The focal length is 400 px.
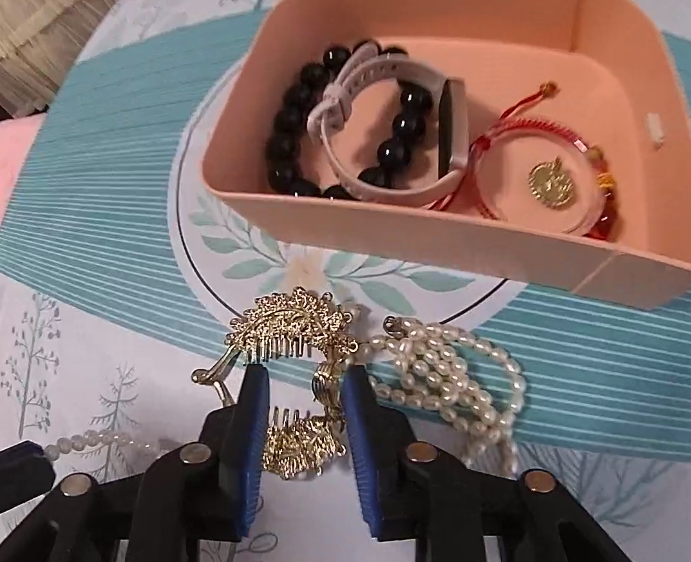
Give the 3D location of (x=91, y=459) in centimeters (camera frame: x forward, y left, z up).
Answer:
(17.1, 14.0, -10.2)

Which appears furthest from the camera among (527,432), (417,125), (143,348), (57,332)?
(57,332)

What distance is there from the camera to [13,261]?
0.243 metres

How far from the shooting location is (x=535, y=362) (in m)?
0.132

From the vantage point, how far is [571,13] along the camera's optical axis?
0.437ft

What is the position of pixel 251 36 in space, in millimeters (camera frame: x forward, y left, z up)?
(223, 59, 165)

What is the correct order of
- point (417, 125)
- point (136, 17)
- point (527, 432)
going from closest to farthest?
point (527, 432) → point (417, 125) → point (136, 17)

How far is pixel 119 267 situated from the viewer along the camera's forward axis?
19.9 cm

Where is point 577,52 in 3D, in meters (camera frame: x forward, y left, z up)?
(0.154, -0.124, 0.116)

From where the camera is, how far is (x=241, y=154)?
6.17 inches

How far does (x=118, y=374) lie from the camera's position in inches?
7.06

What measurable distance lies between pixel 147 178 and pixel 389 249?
0.520 ft

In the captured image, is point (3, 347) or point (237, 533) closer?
point (237, 533)

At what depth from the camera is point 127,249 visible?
0.201m

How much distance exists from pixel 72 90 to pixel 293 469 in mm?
393

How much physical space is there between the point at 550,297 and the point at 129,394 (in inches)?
7.84

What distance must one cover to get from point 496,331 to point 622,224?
0.071 m

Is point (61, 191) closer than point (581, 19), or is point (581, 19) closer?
point (581, 19)

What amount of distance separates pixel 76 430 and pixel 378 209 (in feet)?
0.680

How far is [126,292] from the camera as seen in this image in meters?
0.192

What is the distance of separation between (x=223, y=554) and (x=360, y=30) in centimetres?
26.9

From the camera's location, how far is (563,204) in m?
0.140
